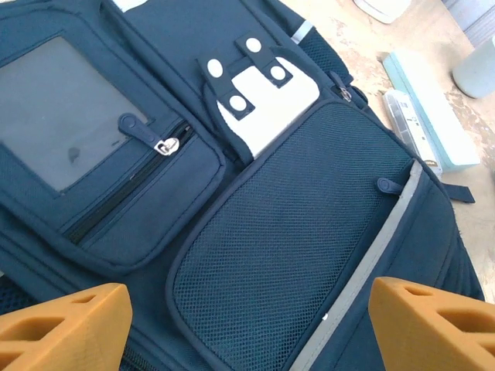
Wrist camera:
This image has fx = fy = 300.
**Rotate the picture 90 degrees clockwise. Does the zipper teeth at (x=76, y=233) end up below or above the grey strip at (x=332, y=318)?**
above

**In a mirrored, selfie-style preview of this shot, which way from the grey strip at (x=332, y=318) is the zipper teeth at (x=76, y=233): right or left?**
right

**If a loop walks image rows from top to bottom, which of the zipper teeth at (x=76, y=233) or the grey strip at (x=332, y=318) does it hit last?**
the grey strip

